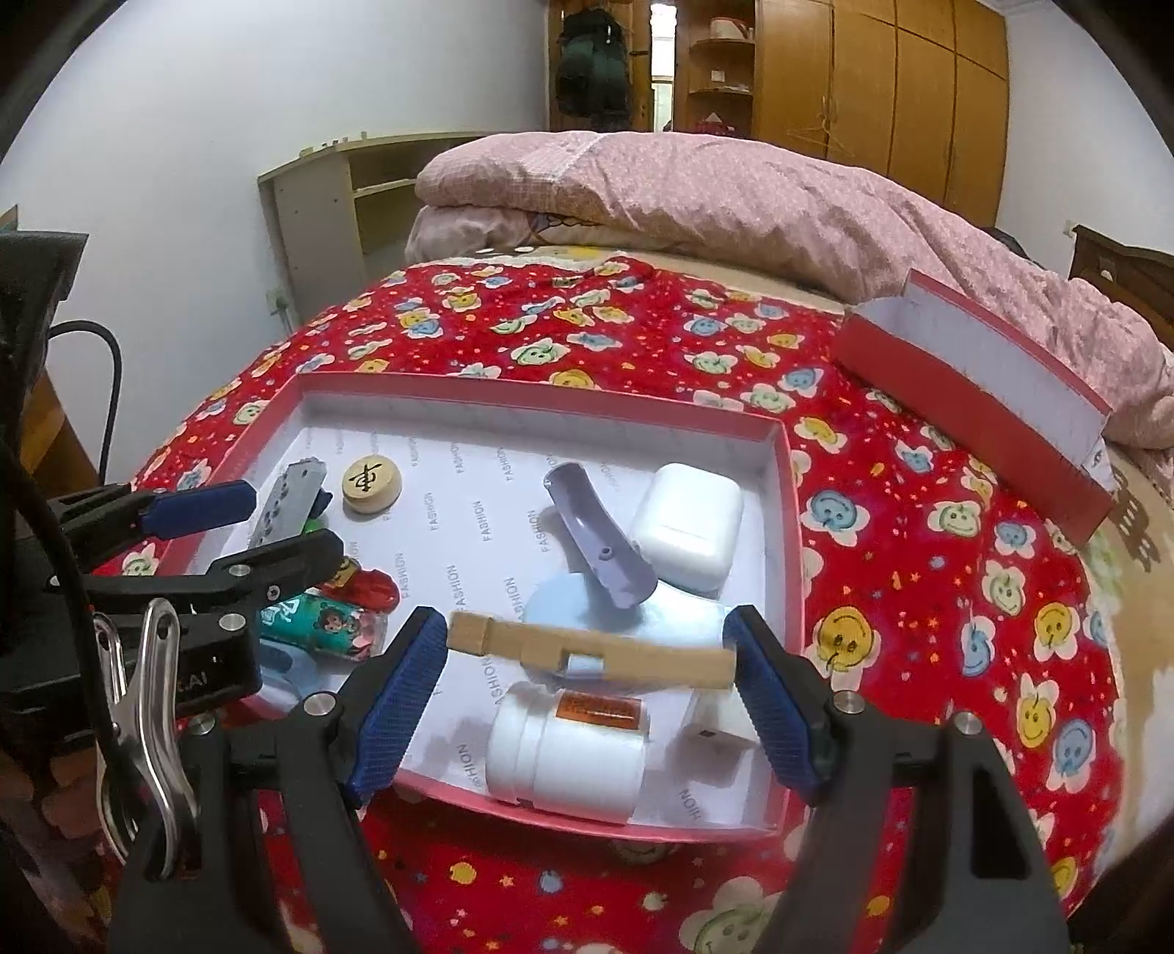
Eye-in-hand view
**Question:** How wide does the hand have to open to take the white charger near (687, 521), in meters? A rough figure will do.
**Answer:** ~0.04 meters.

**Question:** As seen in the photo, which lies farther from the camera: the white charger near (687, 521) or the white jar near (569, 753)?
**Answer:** The white charger.

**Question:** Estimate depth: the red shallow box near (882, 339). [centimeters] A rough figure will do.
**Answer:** ~28 centimeters.

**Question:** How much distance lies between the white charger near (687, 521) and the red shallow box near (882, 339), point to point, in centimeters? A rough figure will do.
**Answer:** ~25 centimeters.

